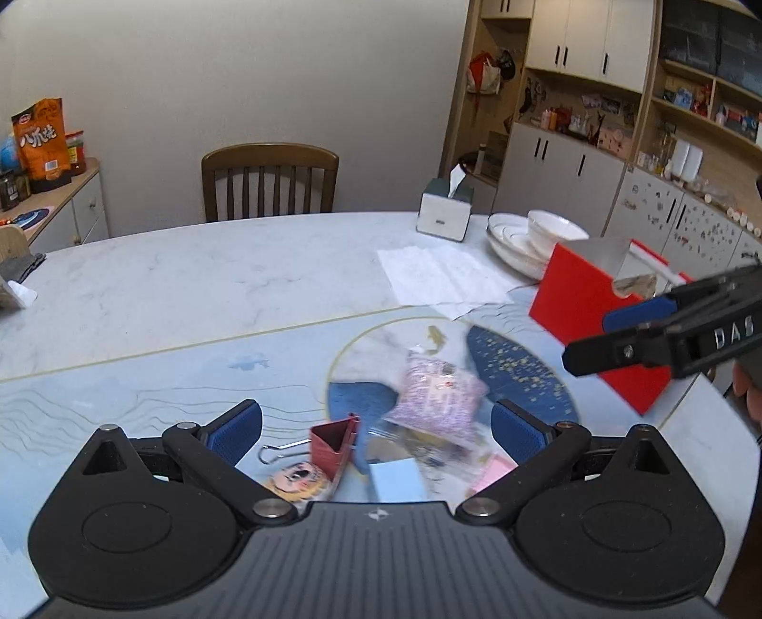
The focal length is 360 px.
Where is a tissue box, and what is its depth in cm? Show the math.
Location: (443, 215)
Endpoints: (421, 203), (470, 214)
Size in the image = sqrt((470 - 421)^2 + (214 - 203)^2) = 50 px
Actual size ≈ 8.6 cm
Depth = focal length * actual size / size in the image = 360 * 8.6 / 50 = 61.9 cm
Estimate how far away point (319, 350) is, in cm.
33.9
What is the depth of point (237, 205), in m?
1.12
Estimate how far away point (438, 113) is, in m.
1.24
